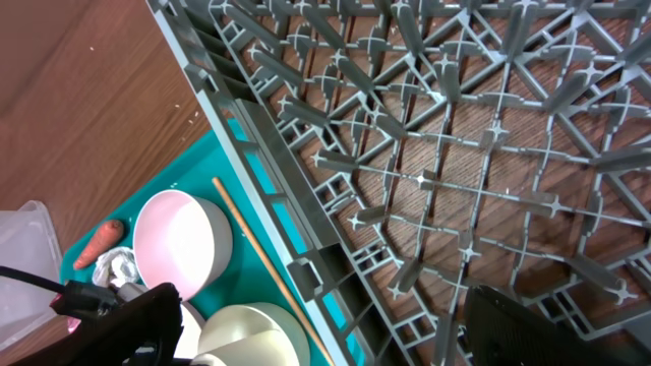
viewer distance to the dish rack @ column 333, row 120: 315 millimetres
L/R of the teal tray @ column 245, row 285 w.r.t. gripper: left
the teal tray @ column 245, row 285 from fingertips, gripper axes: 88 millimetres left, 188 millimetres down, 216 millimetres forward
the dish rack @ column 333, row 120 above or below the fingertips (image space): above
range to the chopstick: 370 millimetres
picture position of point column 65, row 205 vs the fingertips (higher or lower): higher
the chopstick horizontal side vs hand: left
